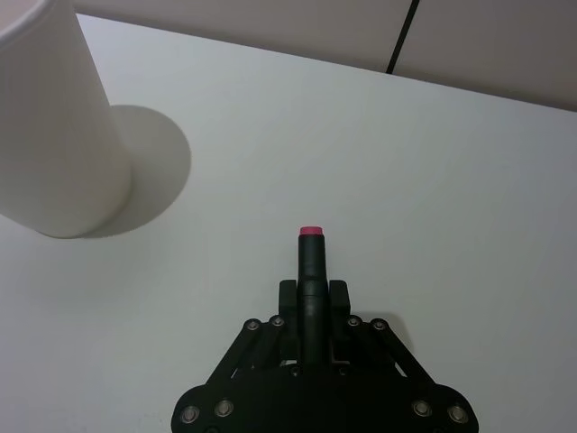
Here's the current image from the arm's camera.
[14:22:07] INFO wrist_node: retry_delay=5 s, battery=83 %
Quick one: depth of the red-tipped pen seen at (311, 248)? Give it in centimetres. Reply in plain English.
About 17 centimetres.
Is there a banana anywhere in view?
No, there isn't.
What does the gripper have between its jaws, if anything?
It is holding a slim black pen-like object with a pinkish-red tip.
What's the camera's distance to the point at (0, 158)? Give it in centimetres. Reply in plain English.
Roughly 12 centimetres from the viewpoint.
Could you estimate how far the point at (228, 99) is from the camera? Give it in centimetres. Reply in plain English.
Depth: 24 centimetres.
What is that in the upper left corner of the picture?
It looks like a plain white cup, partly cut off by the edge of the picture.
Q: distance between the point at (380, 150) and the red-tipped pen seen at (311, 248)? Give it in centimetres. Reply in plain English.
Roughly 9 centimetres in a straight line.
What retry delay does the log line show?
The log line shows a retry delay of 5 s.
